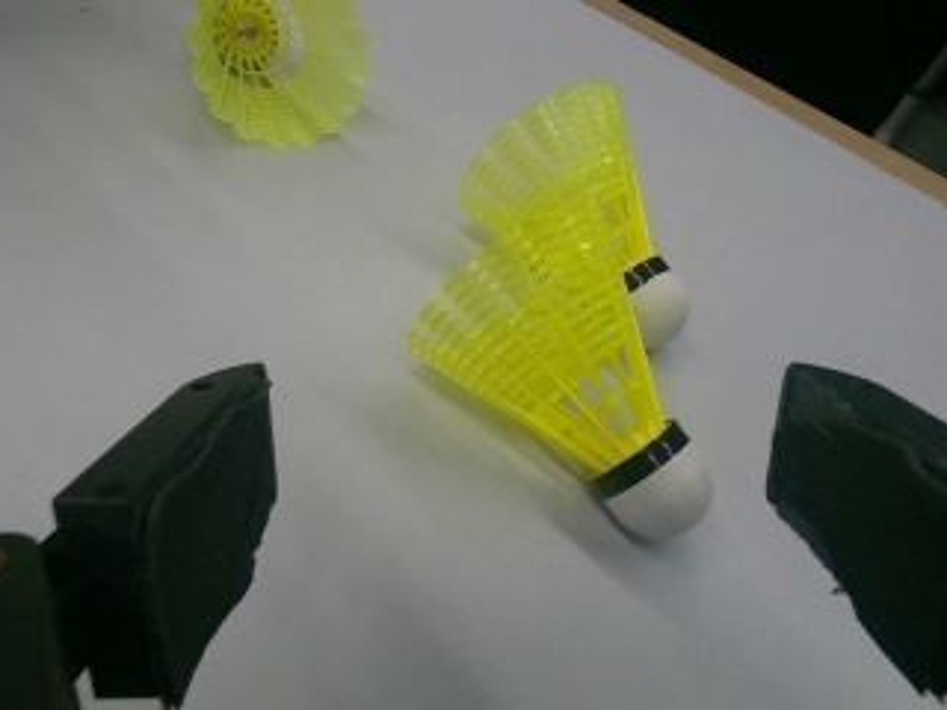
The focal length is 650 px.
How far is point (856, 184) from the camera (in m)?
0.337
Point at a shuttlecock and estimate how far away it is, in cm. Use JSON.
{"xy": [279, 66], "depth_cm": 25.4}
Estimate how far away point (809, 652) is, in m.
0.157
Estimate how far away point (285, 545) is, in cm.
14.6
